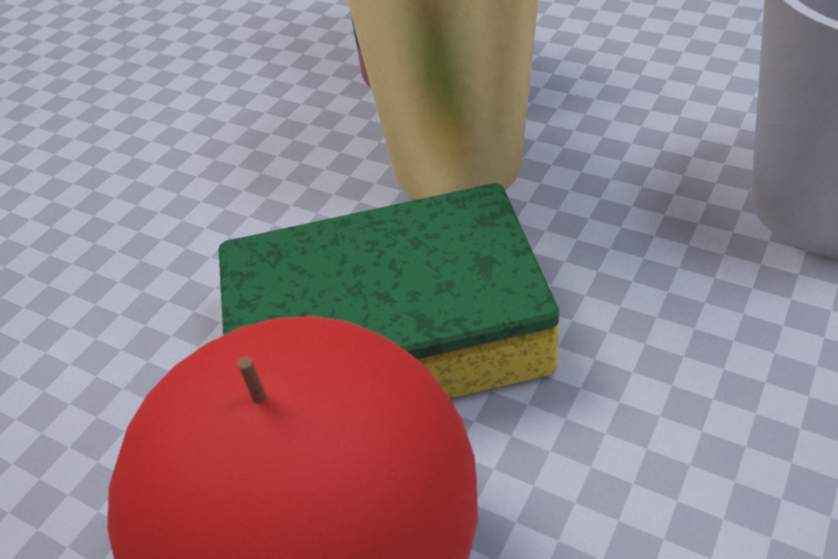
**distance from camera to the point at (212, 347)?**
I'd say 15.8 centimetres.

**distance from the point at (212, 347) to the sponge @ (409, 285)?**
Best guess: 6.9 centimetres.

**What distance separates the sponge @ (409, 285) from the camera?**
21.4 centimetres or so.

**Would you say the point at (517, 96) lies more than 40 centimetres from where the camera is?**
No

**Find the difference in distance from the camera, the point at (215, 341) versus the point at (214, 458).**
About 2.4 centimetres further away.

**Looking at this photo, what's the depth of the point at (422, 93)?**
23.9 centimetres from the camera.

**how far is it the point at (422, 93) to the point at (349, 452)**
roughly 13.3 centimetres

